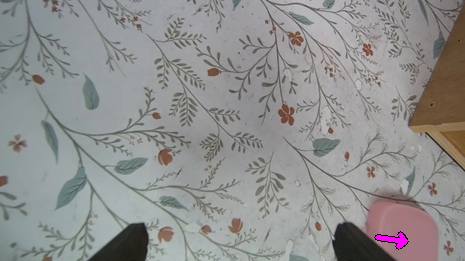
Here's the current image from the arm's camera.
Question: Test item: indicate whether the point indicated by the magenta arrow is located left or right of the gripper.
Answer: For the point indicated by the magenta arrow, it's right.

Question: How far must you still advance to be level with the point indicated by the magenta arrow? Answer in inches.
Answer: Roughly 2.8 in.

